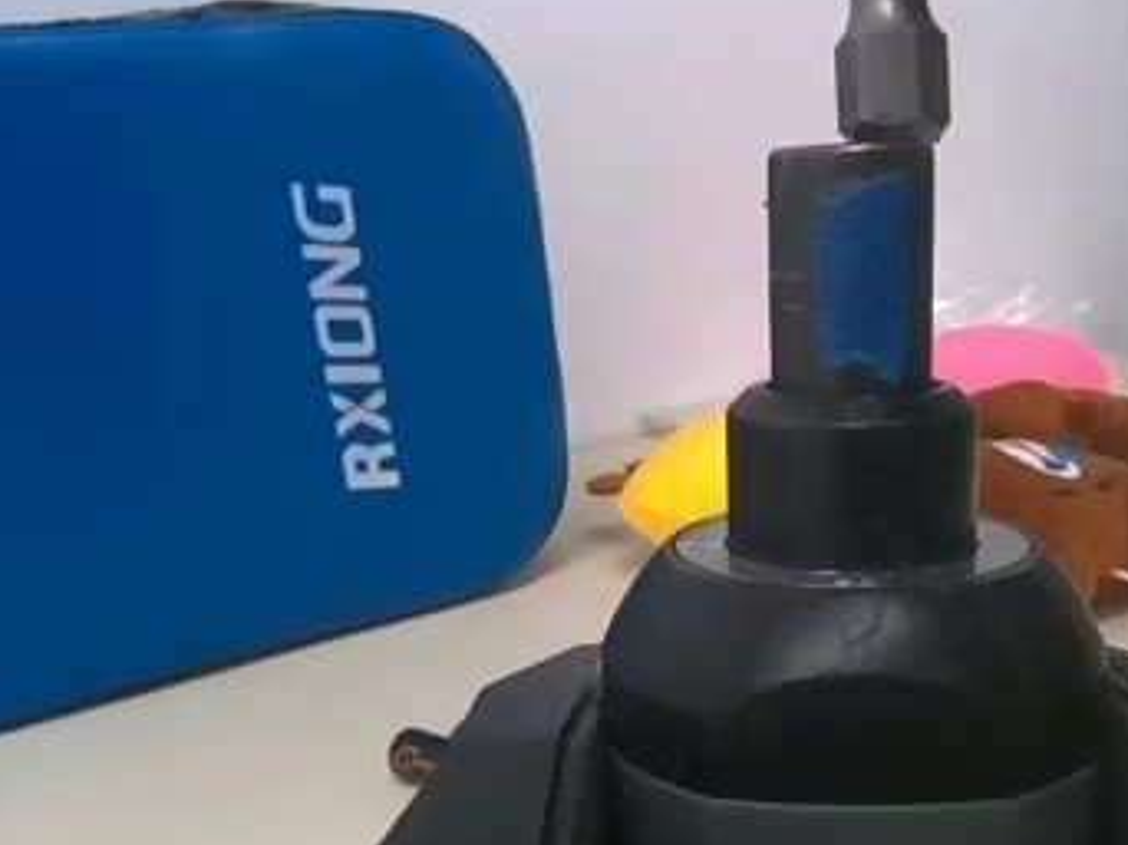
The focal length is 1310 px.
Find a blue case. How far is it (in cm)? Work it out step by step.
Pixel: (255, 377)
Edge pixels: (84, 25), (123, 691)
Apparent size = √((123 − 84)² + (691 − 25)²) = 667 px
Actual size ≈ 19.4 cm
Distance = focal length × actual size ÷ apparent size = 1310 × 19.4 ÷ 667 = 38.1 cm
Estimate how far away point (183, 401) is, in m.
0.387
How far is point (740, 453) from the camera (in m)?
0.087
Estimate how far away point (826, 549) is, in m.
0.084
